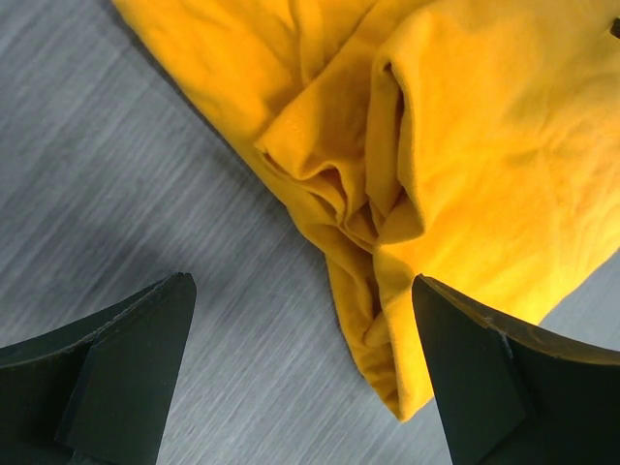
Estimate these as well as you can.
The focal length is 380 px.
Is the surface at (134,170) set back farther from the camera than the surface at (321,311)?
nope

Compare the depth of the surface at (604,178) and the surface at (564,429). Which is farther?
the surface at (604,178)

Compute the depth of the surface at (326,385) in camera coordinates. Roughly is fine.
208mm

